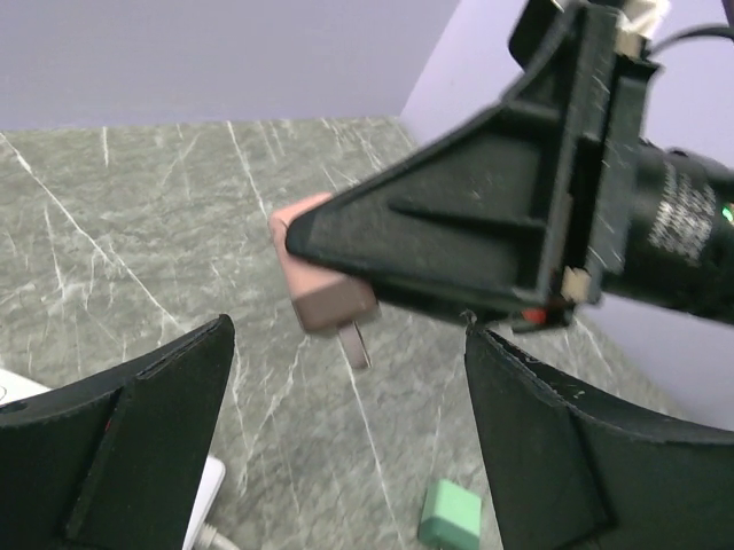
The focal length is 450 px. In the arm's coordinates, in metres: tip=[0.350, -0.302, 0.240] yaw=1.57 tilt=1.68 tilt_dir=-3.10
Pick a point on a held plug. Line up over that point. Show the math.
Held plug: pixel (328, 287)
Where the gripper would land: (347, 331)
Gap right in the image ≈ -0.012 m
Gap up in the image ≈ 0.005 m
Image right, in the arm's axes = (cos(yaw), sin(yaw)) = (cos(1.57), sin(1.57)) = (0.001, 1.000)
Image up, in the arm's axes = (-sin(yaw), cos(yaw)) = (-1.000, 0.001)
Move = gap right * image right + gap up * image up = -0.012 * (0.001, 1.000) + 0.005 * (-1.000, 0.001) = (-0.005, -0.012) m
Target = tip + move = (0.350, -0.302) + (-0.005, -0.012) = (0.345, -0.314) m
Distance to move = sqrt((-0.005)^2 + (-0.012)^2) = 0.013 m
Lined up already (within 0.02 m)? 0.013 < 0.02, so yes
